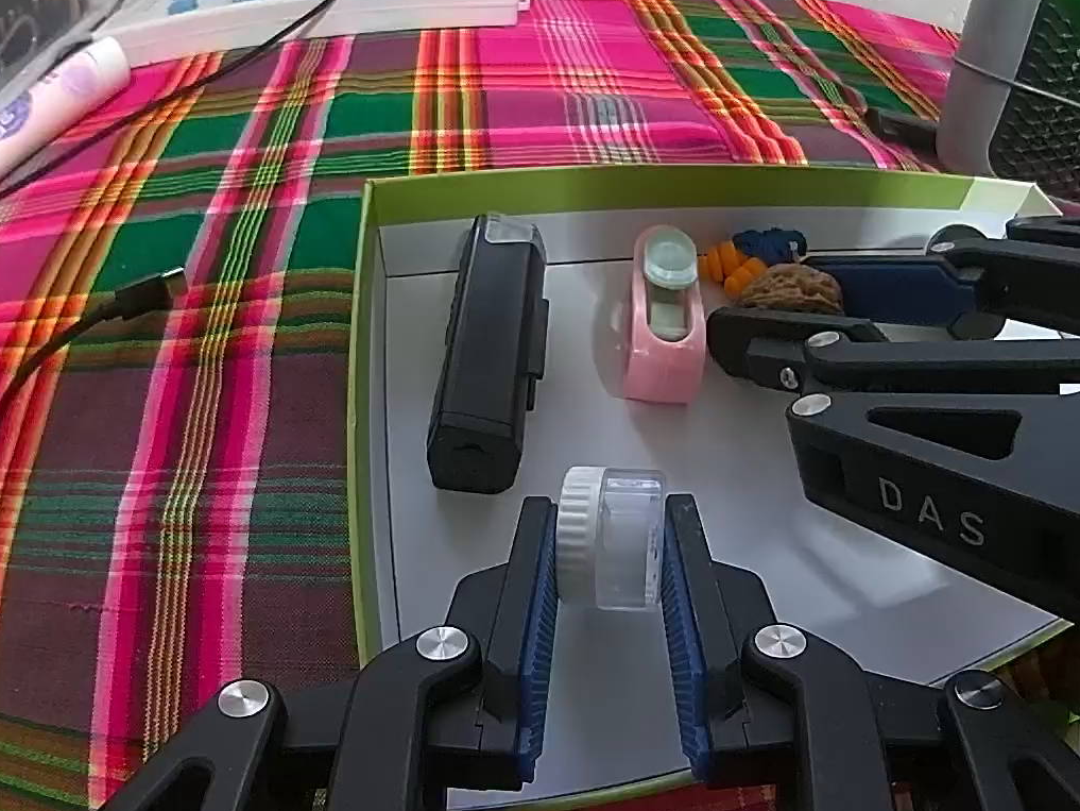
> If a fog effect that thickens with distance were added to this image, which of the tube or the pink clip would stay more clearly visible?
the pink clip
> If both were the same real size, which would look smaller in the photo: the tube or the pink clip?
the tube
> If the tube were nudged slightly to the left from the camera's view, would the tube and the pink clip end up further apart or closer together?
further apart
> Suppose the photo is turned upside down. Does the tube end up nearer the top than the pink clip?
no
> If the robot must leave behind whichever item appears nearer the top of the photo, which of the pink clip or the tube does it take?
the pink clip
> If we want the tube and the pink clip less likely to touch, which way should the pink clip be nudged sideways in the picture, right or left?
right
